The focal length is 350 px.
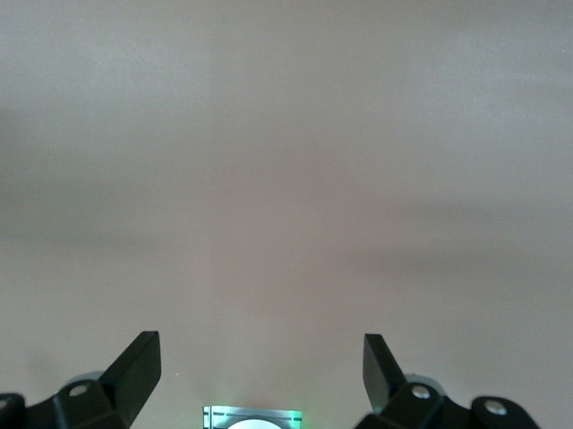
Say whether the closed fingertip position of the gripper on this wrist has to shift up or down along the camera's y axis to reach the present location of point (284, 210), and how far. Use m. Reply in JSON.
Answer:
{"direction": "up", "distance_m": 0.069}

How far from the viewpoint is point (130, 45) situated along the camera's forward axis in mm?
508

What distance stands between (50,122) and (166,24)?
0.791ft

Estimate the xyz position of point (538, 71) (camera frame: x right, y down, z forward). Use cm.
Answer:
(36.9, -21.4, 50.7)

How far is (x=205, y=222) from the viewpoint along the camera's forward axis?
0.577m

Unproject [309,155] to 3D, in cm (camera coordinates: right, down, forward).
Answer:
(3.2, -9.6, 54.6)

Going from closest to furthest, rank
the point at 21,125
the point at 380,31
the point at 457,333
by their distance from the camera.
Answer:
the point at 380,31 < the point at 21,125 < the point at 457,333

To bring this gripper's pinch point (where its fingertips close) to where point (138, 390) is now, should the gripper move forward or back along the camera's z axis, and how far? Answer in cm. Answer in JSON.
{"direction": "back", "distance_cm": 3.6}

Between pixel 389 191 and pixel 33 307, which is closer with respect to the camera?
pixel 389 191

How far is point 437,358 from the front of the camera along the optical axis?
637 millimetres

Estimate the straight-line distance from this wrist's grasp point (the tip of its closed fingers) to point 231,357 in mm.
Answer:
534

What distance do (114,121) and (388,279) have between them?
518mm

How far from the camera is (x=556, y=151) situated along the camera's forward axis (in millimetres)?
537

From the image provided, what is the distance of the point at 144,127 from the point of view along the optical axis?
0.539 m

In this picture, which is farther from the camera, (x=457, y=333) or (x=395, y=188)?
(x=457, y=333)

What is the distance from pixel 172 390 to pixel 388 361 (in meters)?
0.672

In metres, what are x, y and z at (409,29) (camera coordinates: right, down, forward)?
(0.174, -0.269, 0.496)

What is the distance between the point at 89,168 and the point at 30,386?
0.465 meters

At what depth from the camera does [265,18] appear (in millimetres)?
495

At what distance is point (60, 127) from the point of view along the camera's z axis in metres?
0.541

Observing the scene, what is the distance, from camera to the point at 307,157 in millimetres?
547

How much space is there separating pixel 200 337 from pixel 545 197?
0.637 metres

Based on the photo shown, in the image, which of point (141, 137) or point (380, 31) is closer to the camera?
point (380, 31)

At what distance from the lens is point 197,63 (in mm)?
513

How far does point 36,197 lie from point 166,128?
0.840 feet

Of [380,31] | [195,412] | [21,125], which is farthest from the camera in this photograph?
[195,412]

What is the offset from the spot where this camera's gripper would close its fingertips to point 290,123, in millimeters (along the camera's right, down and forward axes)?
(13, -202, 370)
